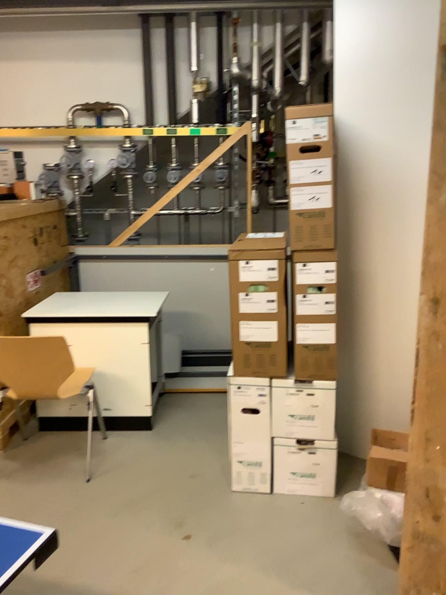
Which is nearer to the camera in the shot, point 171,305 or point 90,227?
point 171,305

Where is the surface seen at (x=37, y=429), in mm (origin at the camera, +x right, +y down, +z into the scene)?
(-1156, 822, 3368)

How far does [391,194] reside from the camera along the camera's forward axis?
2471 mm

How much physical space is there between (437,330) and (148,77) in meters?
3.83

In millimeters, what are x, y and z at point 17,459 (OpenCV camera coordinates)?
(-1154, 911, 3036)

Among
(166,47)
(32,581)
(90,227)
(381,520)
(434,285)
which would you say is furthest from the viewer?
(90,227)

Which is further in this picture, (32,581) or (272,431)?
(272,431)

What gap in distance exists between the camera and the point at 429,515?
1.80 meters

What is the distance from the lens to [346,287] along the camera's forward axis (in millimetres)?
2772

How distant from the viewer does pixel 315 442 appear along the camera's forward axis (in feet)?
8.54

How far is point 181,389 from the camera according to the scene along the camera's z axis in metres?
4.02

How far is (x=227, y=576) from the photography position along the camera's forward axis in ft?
7.10

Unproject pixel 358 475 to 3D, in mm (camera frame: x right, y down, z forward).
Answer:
(716, 936, 2854)

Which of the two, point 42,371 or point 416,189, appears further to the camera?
point 42,371

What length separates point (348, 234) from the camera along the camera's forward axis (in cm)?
268

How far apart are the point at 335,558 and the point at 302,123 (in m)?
1.84

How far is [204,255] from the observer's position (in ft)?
14.1

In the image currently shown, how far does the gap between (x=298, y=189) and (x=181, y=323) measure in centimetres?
227

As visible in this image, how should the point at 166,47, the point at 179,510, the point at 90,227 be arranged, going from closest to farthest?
the point at 179,510, the point at 166,47, the point at 90,227

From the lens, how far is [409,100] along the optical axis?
7.72ft

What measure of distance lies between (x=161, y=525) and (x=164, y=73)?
370 centimetres

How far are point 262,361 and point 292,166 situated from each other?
2.97ft

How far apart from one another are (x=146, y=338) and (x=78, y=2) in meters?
2.53
